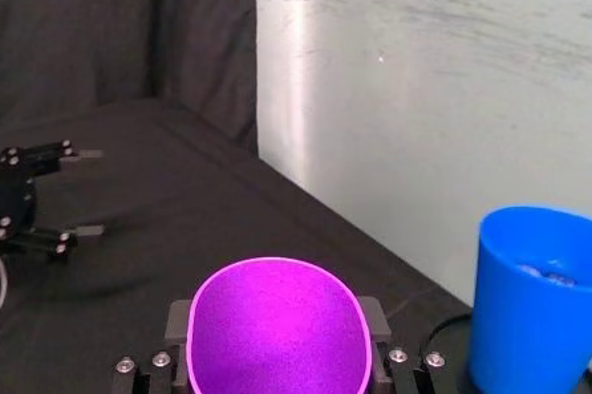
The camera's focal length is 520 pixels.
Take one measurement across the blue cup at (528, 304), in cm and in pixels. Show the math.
Actual size ≈ 9.5 cm
Edge pixels: (477, 386), (583, 217)
Apparent size = √((583 - 477)² + (386 - 217)²) = 199 px
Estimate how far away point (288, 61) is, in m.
1.078
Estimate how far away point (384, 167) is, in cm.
89.9
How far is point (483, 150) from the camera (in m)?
0.707
